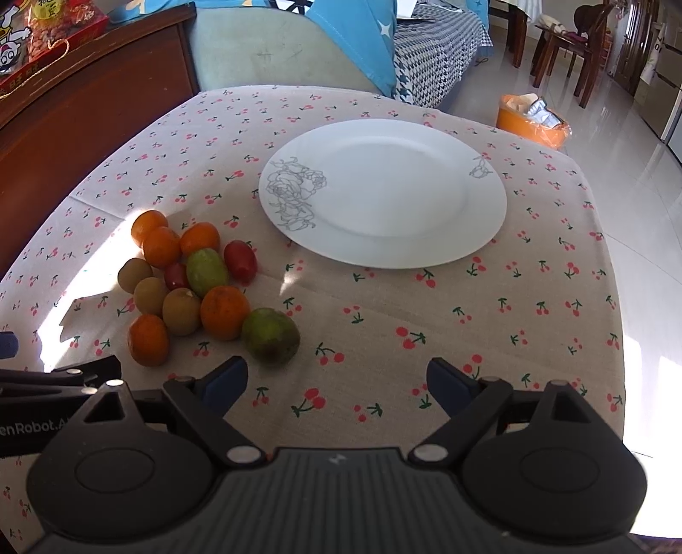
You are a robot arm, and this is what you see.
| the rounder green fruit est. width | 3 centimetres. |
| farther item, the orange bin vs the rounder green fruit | The orange bin. |
